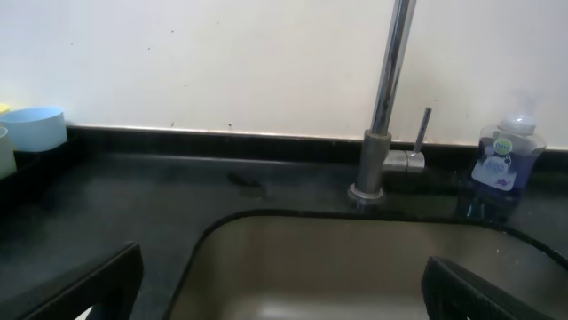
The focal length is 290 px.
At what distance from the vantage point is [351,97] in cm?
48.3

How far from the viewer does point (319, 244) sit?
41.2cm

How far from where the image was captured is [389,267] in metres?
0.426

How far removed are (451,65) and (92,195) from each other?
57.8 cm

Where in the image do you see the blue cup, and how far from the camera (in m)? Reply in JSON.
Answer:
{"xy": [36, 127], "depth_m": 0.428}

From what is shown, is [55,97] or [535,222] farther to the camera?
[55,97]

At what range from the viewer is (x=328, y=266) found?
428 millimetres

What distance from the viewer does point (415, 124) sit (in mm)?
507

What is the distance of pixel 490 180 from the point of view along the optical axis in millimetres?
454

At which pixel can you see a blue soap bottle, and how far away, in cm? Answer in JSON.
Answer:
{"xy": [501, 164], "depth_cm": 44.0}

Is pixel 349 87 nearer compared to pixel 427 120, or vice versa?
pixel 427 120

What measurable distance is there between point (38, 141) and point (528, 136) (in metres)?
0.740

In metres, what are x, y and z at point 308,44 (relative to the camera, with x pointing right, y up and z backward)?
(0.040, 0.184, -0.449)

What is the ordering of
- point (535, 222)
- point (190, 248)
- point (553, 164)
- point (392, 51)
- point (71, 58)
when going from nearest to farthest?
point (190, 248) → point (392, 51) → point (535, 222) → point (71, 58) → point (553, 164)

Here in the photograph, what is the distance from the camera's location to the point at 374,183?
41.9 cm

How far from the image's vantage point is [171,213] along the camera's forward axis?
1.239ft

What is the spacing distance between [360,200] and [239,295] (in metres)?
0.221

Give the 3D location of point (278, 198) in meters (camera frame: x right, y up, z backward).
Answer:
(-0.006, -0.051, -0.419)

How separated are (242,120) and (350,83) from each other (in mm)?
190
